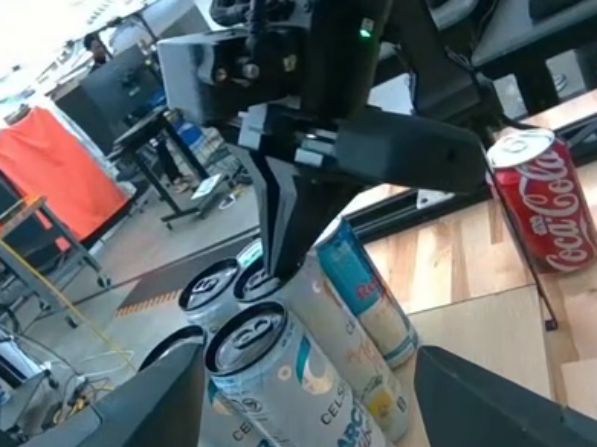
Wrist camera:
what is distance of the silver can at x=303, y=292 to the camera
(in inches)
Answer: 11.8 inches
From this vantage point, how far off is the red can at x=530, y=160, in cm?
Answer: 38.6 centimeters
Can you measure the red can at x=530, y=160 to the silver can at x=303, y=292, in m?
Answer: 0.228 meters
